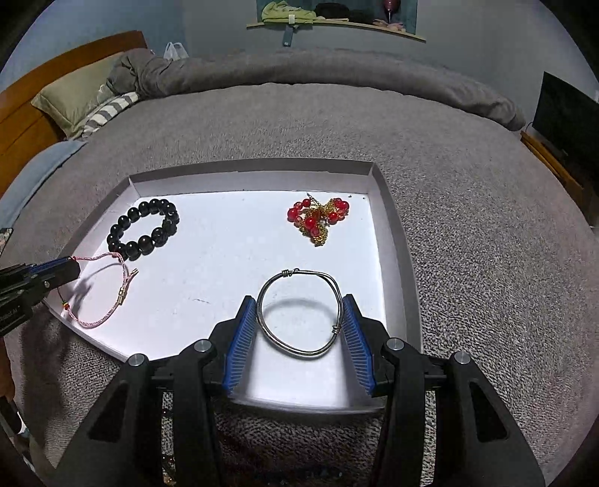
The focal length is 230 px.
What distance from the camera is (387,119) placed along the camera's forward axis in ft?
1.210

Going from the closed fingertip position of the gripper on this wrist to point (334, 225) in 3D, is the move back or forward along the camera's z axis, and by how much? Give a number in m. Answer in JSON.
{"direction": "forward", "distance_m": 0.058}

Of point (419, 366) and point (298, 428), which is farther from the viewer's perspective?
point (298, 428)

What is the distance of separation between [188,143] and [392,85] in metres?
0.599

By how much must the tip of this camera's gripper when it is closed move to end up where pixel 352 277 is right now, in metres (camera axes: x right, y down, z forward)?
(0.037, -0.015, 0.024)

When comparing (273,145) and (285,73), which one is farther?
(285,73)

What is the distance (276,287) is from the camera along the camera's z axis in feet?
0.497

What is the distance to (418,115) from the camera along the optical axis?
401 millimetres

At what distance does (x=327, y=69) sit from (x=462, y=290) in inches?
27.69

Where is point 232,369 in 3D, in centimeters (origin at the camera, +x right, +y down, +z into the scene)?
(-2.3, 4.4, 7.2)

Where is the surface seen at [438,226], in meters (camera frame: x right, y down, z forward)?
(0.130, -0.018, 0.181)

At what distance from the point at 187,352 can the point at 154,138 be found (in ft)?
1.594

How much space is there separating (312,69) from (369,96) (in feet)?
0.743

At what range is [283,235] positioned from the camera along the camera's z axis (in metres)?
0.183

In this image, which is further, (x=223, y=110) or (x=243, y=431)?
(x=223, y=110)

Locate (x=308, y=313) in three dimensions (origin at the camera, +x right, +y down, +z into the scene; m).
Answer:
(0.007, 0.041, 0.137)

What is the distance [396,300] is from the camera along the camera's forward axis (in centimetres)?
12.0

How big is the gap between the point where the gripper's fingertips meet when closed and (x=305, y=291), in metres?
0.021

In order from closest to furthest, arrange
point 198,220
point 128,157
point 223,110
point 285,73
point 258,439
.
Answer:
point 258,439
point 198,220
point 128,157
point 223,110
point 285,73

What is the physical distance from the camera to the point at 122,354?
0.114 meters

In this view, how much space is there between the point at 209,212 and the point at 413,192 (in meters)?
0.210

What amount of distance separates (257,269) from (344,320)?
7.5 centimetres

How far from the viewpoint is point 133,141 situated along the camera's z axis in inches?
15.52

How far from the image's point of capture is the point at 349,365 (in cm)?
11.3

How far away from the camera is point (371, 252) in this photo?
0.165 m

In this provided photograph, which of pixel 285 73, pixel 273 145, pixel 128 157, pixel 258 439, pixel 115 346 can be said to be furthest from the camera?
pixel 285 73

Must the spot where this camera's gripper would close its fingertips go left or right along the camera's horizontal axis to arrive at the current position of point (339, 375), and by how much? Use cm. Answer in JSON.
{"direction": "right", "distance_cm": 2.2}
